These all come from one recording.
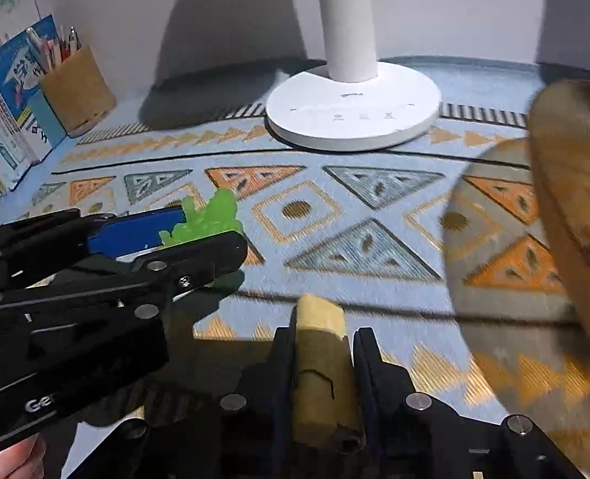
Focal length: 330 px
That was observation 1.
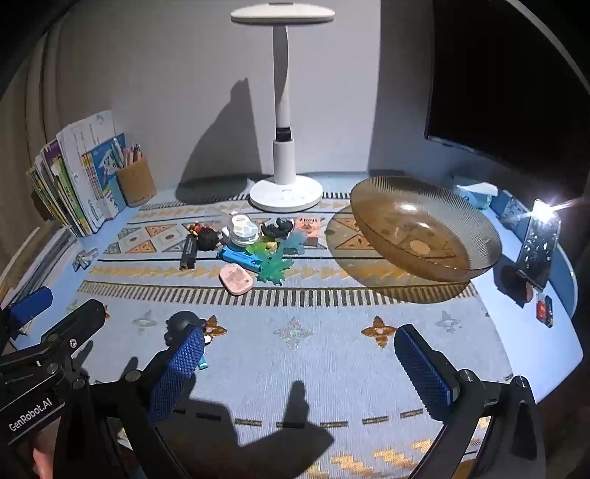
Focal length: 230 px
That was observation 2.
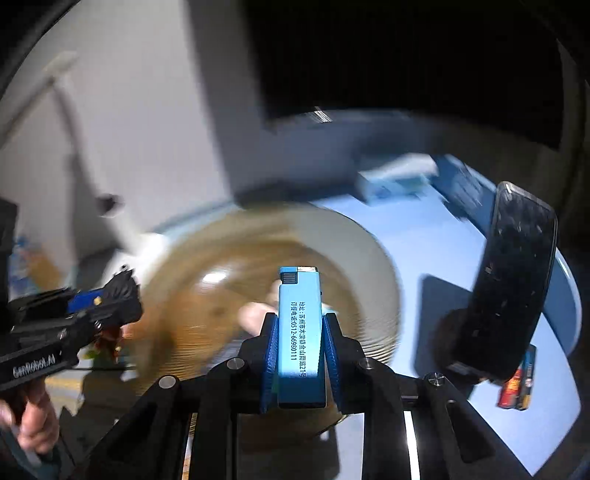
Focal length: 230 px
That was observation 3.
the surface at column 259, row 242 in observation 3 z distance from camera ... 29.9 cm
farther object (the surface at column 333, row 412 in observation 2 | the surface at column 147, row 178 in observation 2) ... The surface at column 147, row 178 in observation 2
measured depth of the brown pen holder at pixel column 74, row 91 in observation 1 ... 37.7 cm
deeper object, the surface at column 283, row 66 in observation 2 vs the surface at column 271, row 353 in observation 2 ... The surface at column 283, row 66 in observation 2
